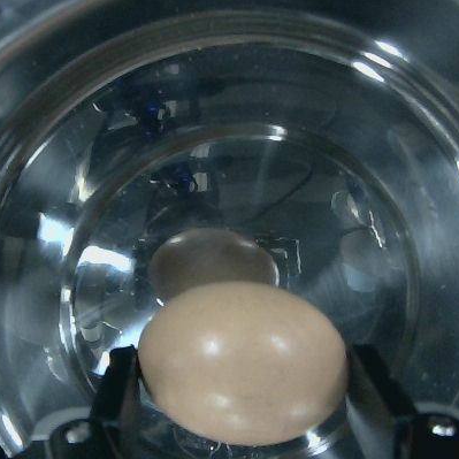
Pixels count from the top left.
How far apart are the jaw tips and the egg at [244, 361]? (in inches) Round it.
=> about 1 inch
